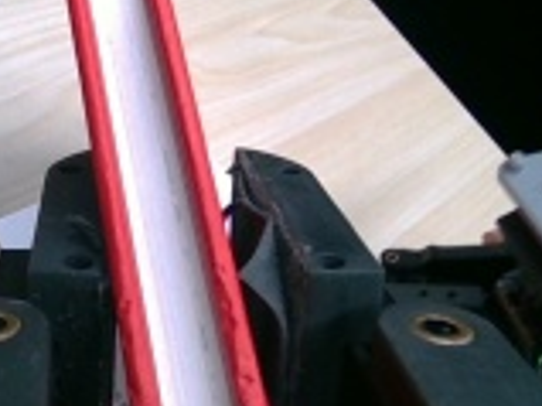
From this vantage point, how far off is the surface at (478, 291)?
About 30.5 cm.
Could you tell me how far apart the surface at (468, 1) and the surface at (103, 257) really are?
Straight line: 115.9 cm.
What is the Euclidean distance between the surface at (271, 346) and the surface at (485, 199)?
That's roughly 45.1 cm.
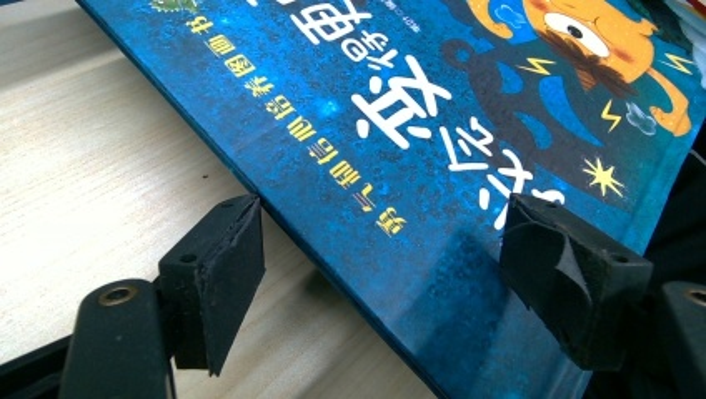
From this vantage point, how far off is the surface at (530, 223)?
About 8.6 cm.
Could you tell me how far apart the surface at (267, 72) and the surface at (432, 138) really are?
Straight line: 5.2 cm.
What is the Euclidean distance between the surface at (60, 90) and the surface at (270, 147)?
That's roughly 10.6 cm.
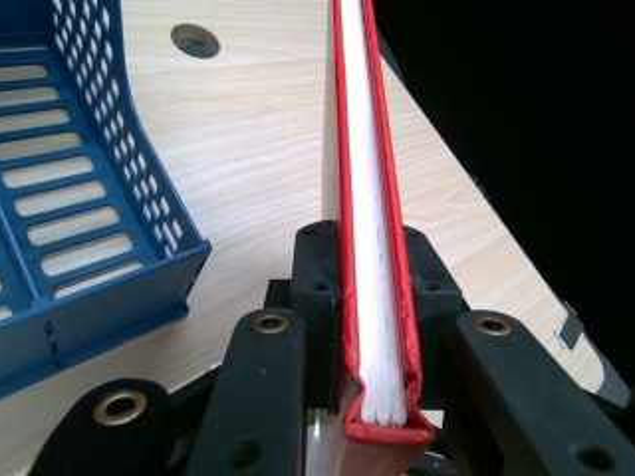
From this vantage point, how far off is the surface at (2, 127)?
About 31.6 cm.
Could you tell me how far apart the surface at (322, 52) and the surface at (68, 38) really are?
Straight line: 28.9 cm.
What is the Euclidean distance between the surface at (471, 401) and the surface at (534, 375)?
That's roughly 1.4 cm.
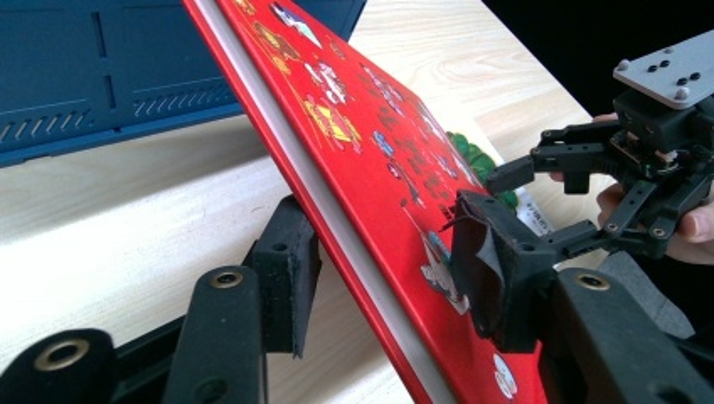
From this vantage point, how far off is the surface at (246, 238)?
About 22.0 cm.
Could you tell me how far apart the surface at (246, 238) and the surface at (174, 148) really are?
Straight line: 7.5 cm.
What is the Euclidean distance between the surface at (108, 246) and the surface at (645, 170)?
That's roughly 32.3 cm.
